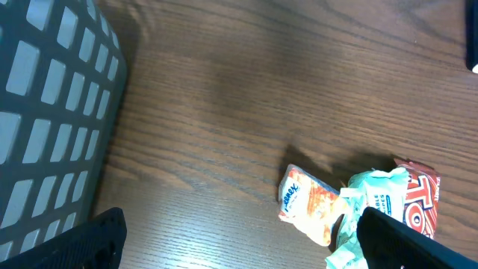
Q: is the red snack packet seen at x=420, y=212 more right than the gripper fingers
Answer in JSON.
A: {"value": true}
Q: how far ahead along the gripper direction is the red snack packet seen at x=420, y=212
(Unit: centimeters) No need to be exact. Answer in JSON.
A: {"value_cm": 11}
